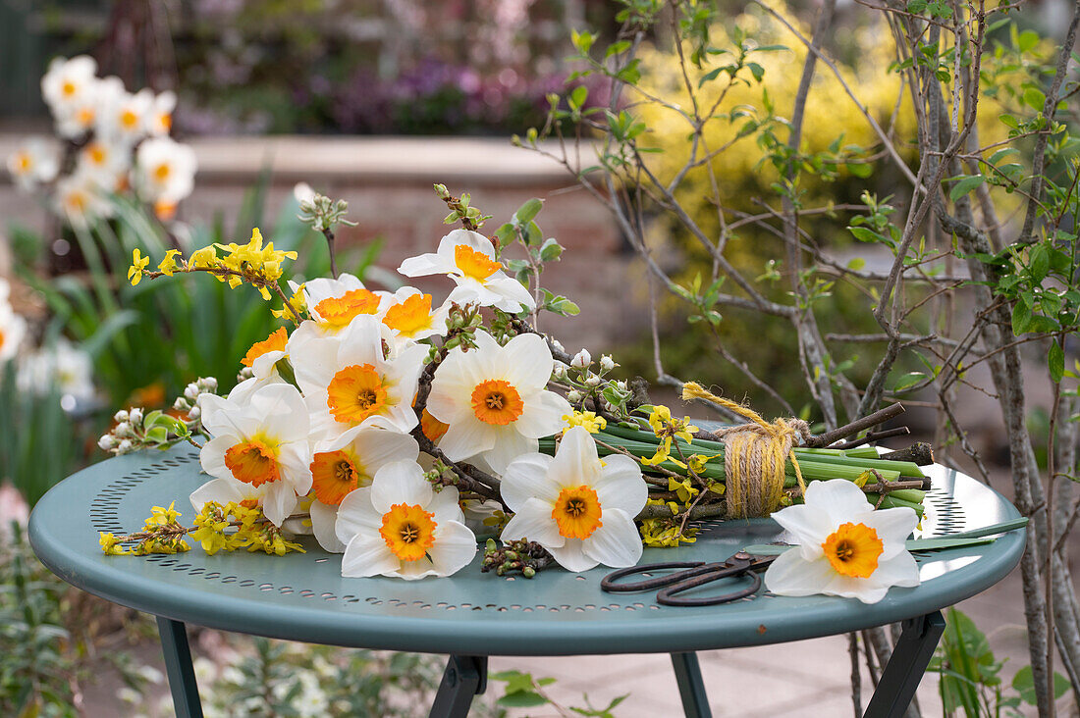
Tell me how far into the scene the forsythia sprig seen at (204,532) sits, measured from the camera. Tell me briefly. About 0.89 meters from the camera.
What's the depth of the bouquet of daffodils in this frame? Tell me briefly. Approximately 0.89 meters.
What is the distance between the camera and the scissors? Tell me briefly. Maybe 0.84 meters.
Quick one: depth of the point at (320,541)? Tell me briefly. 0.89 meters.
